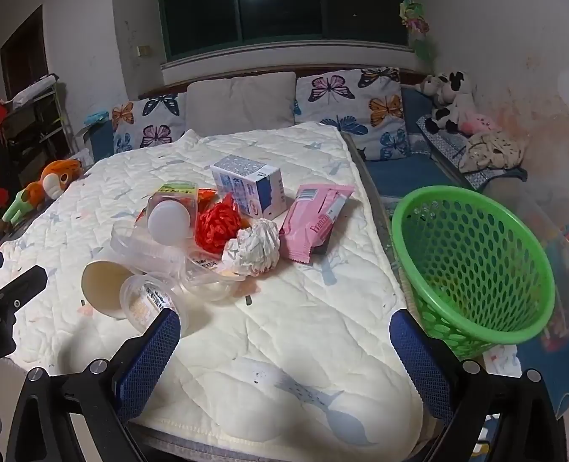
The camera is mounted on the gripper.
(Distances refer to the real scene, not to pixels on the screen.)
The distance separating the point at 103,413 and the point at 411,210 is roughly thirty-nine centimetres.
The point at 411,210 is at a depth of thirty-five centimetres.
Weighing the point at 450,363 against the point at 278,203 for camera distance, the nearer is the point at 450,363.
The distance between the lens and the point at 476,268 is thirty-nine centimetres.
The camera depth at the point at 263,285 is twenty-six centimetres.
